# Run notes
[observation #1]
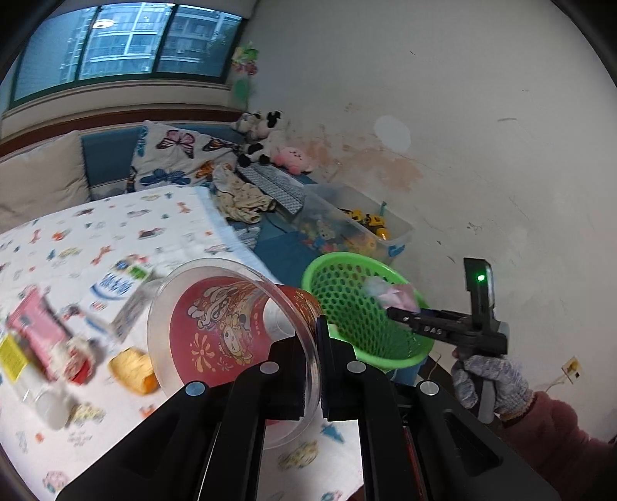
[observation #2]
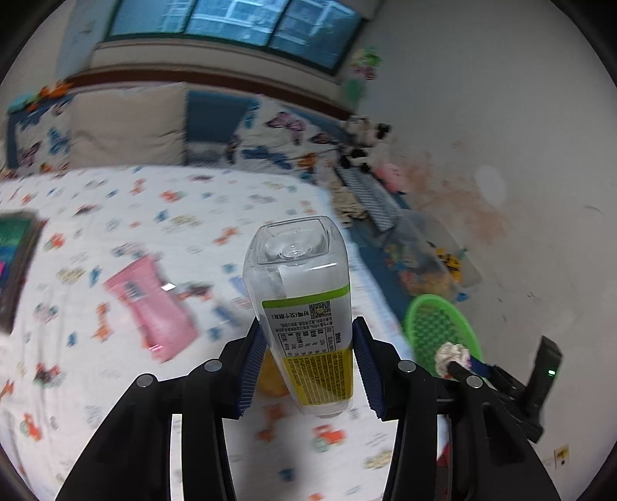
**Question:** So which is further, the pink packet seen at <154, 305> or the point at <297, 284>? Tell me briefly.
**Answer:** Farther: the pink packet seen at <154, 305>

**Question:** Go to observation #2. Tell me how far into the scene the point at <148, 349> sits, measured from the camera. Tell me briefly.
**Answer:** Maybe 0.215 m.

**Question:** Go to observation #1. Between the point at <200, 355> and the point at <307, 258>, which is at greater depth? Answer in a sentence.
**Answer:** That's the point at <307, 258>.

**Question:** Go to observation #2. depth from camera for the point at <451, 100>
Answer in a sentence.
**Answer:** The camera is 0.887 m from the point at <451, 100>.

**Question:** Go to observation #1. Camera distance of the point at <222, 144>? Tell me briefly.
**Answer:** 1.148 m.

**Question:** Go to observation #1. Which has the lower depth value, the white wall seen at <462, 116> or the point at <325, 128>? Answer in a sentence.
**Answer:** The white wall seen at <462, 116> is in front.

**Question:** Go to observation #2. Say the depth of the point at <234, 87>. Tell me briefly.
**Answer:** About 1.083 m from the camera.

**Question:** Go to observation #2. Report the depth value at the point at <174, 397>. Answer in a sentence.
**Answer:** The point at <174, 397> sits about 0.064 m away.

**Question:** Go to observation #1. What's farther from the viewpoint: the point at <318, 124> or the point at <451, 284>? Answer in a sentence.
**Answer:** The point at <318, 124> is the more distant one.

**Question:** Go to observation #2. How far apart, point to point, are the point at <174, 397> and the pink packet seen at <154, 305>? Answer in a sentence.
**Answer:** I'd say 0.206 m.

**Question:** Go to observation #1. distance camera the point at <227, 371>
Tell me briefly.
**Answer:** Roughly 0.147 m.

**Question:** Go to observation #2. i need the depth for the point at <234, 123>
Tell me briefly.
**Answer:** Roughly 1.004 m from the viewpoint.

